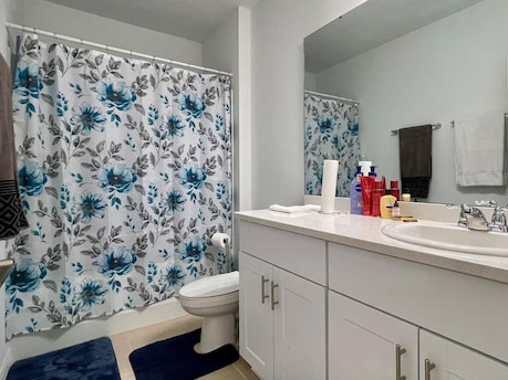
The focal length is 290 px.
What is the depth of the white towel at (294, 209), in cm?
157.7
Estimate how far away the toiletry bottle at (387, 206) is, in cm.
129.4
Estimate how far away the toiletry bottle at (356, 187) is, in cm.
145.6
